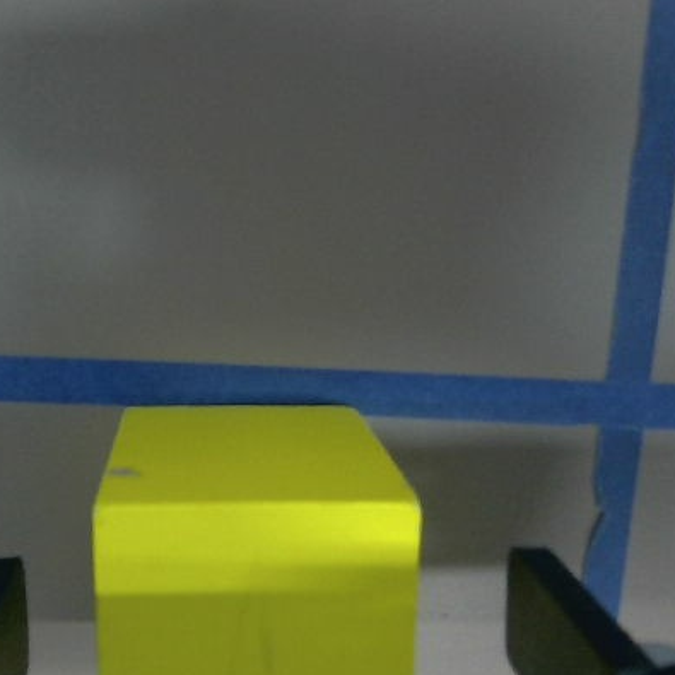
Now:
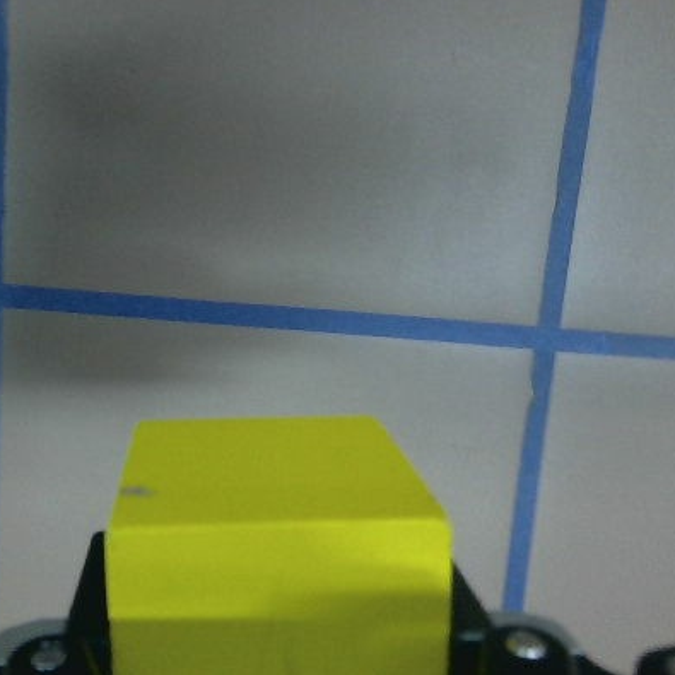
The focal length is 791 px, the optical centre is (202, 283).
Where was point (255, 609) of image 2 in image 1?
moved
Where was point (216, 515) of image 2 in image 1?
moved
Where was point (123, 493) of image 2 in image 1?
moved
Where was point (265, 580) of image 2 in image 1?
moved
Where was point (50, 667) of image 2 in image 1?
on the gripper
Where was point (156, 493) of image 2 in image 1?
moved
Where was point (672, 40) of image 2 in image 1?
out of view
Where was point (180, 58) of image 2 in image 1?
out of view
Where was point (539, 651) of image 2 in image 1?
on the gripper
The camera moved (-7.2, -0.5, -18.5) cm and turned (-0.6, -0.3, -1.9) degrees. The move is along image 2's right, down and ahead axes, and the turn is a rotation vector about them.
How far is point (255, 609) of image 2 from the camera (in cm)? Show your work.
Same point in image 1: it moved, so can't triangulate
Depth by eye ≈ 11.4 cm
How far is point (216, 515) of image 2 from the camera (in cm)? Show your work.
Same point in image 1: it moved, so can't triangulate
Depth by eye ≈ 11.7 cm
